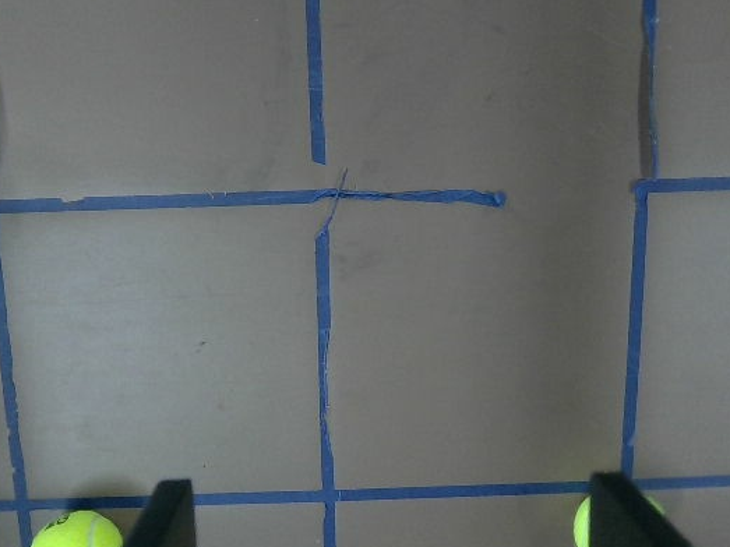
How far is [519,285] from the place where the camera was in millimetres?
499

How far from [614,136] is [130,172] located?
357mm

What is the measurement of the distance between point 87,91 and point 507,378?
38.1cm

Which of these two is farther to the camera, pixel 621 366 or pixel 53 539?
pixel 621 366

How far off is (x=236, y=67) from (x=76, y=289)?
205 mm

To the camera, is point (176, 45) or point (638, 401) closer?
point (176, 45)

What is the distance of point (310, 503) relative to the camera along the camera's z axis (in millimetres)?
524

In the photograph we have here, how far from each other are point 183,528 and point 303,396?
37.3 cm

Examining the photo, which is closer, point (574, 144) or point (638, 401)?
point (574, 144)

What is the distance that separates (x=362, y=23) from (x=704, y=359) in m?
0.37

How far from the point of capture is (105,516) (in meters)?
0.52

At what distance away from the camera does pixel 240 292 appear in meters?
0.49

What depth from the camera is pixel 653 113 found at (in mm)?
480

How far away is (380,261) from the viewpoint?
0.49 m

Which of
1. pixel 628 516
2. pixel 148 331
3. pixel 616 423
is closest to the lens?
pixel 628 516

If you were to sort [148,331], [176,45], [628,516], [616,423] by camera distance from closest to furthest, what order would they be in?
[628,516] < [176,45] < [148,331] < [616,423]

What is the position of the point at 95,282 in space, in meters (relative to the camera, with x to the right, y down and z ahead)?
(-0.203, 0.007, 0.482)

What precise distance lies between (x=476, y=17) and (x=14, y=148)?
1.140ft

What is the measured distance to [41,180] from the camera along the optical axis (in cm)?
46.6

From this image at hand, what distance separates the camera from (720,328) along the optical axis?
51.3cm

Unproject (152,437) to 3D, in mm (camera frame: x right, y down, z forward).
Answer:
(-167, 129, 507)

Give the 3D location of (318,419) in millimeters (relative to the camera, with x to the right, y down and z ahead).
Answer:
(-36, 114, 511)

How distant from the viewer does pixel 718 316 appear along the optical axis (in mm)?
511
